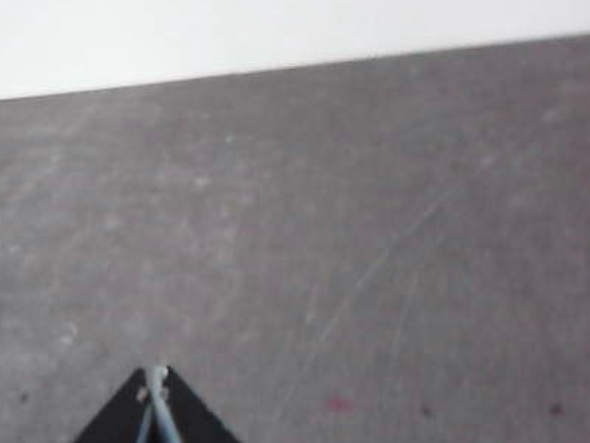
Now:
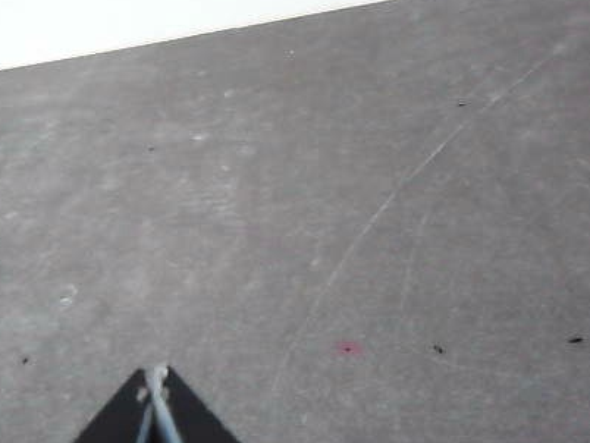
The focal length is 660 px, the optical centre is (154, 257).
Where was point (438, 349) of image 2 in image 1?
[424, 411]
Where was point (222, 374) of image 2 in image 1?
hidden
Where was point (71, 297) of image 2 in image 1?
[71, 336]
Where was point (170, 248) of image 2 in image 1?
[170, 293]
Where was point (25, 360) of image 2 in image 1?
[24, 398]
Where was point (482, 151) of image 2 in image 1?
[472, 215]
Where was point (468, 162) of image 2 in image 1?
[459, 224]
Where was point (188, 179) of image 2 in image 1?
[189, 224]
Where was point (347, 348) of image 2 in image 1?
[337, 404]
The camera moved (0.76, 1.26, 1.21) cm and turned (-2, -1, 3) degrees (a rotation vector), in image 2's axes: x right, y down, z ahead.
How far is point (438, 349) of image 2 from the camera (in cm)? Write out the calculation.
In image 1: (424, 411)
Lens distortion: small
Without the rotation = (424, 411) rotated by (2, 1, -3) degrees = (443, 373)
Parallax in y = 373 - 349 = 24 px
Pixels from centre = 373 - 257 = 116 px
Depth = (focal length * move down - pixels from centre * move ahead) / parallax = (660 * 1.26 - 116 * 1.21) / 24 = (831.6 - 140.36) / 24 = 691.24 / 24 = 28.8 cm
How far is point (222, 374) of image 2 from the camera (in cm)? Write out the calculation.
In image 1: hidden, so can't triangulate
Estimated depth: about 30.0 cm
